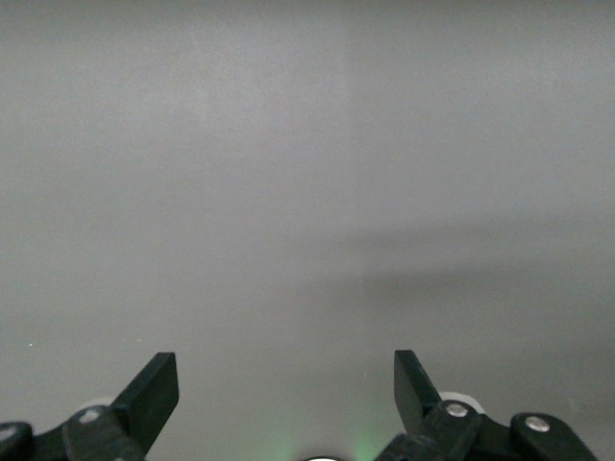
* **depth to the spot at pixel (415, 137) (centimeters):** 55
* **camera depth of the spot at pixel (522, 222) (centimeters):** 57
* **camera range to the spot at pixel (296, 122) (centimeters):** 54
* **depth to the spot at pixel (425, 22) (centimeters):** 51
